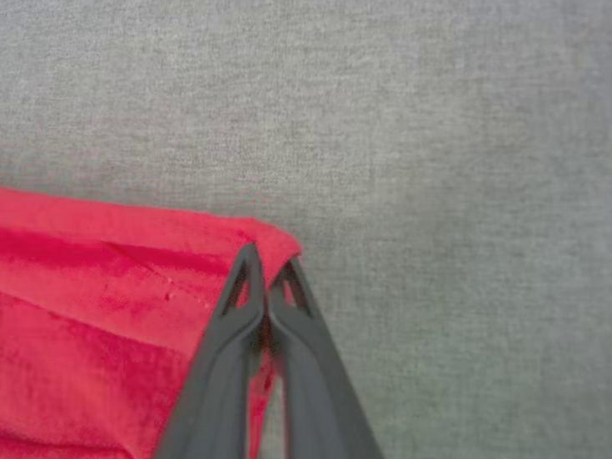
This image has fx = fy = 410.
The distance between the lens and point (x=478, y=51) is 15 cm.
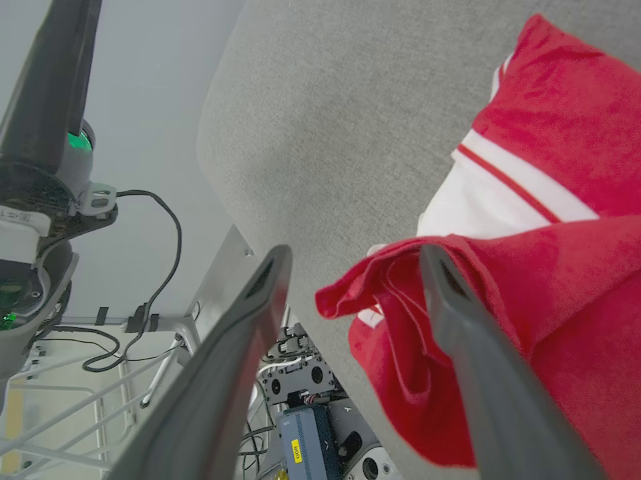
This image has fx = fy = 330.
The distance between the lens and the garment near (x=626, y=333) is 10 cm.
